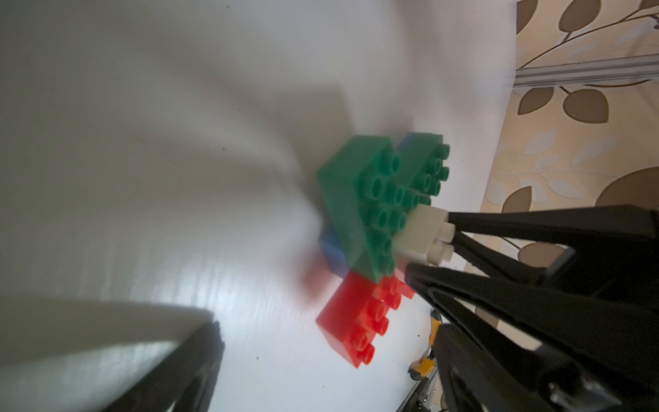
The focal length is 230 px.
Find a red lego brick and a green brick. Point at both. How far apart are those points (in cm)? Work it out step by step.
Red lego brick: pixel (351, 319), depth ≈ 11.2 cm
Green brick: pixel (371, 196), depth ≈ 9.9 cm
Offset across the image ≈ 5.6 cm
Depth offset = 11.2 - 9.9 = 1.3 cm
Straight-line distance = √(offset across the image² + depth offset²) = √(5.6² + 1.3²) = 5.7 cm
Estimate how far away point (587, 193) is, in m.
0.54
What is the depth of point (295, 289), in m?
0.13
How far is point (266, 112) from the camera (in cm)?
9.1
